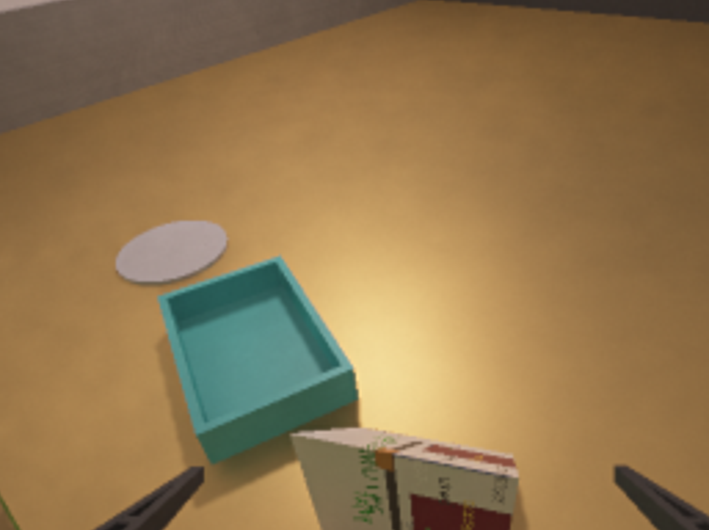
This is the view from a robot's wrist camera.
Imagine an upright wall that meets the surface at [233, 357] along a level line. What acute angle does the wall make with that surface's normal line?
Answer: Roughly 0 degrees.
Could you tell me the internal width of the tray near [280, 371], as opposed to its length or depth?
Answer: Roughly 8.2cm.
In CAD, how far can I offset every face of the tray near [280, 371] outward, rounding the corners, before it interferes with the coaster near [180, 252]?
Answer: Roughly 5.4cm.
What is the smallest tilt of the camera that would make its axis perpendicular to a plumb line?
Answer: Roughly 35 degrees.
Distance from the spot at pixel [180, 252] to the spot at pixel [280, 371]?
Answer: Roughly 18.7cm.
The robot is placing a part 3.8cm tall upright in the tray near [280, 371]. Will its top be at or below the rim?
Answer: No.
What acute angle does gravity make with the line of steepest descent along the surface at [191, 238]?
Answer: Roughly 90 degrees.
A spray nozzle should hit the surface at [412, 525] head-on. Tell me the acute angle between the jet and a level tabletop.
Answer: Roughly 0 degrees.
